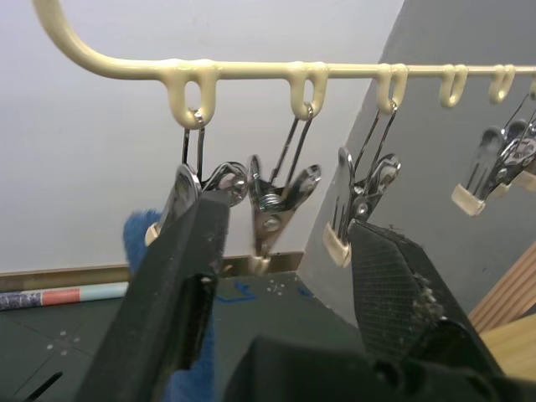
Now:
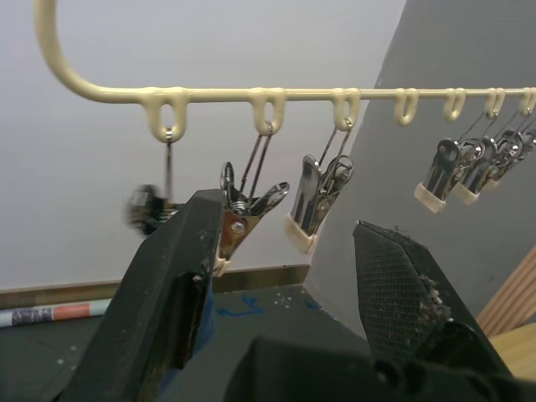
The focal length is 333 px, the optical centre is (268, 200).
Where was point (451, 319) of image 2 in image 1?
on the gripper
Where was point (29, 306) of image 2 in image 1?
[17, 291]
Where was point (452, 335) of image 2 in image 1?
on the gripper
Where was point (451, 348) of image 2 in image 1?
on the gripper
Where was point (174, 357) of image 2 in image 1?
on the gripper
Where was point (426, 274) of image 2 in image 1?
on the gripper
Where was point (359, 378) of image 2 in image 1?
on the gripper
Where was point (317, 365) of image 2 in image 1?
on the gripper
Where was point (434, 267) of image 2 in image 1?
on the gripper
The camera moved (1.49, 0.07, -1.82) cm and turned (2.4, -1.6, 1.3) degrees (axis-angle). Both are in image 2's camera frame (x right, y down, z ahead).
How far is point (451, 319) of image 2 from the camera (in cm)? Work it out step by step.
Same point in image 1: it moves with the camera, so can't triangulate
Depth by eye ≈ 6.2 cm
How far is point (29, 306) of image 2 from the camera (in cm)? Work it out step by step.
Same point in image 1: (17, 291)
Lens distortion: small
Corrected for the turn = (17, 291) rotated by (-2.4, 1.6, -1.3) degrees = (30, 310)
Shift in y = 310 - 306 = 4 px, too small to triangulate
Depth by eye ≈ 83.1 cm
